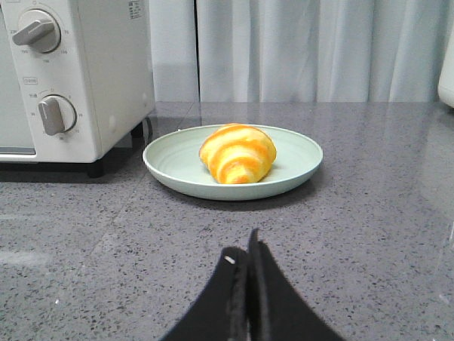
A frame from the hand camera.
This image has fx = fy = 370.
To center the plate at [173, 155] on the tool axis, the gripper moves 3.3 inches to the left and 2.6 inches down.
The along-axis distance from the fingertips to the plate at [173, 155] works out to 12.9 inches.
